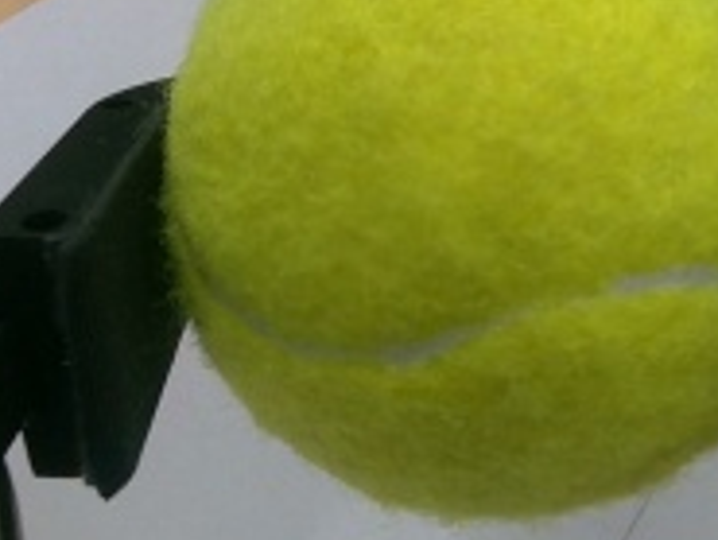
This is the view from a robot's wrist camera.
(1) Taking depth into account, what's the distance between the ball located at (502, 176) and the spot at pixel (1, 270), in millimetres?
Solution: Roughly 46 millimetres.
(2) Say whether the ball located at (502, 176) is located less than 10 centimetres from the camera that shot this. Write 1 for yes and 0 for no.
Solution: 1
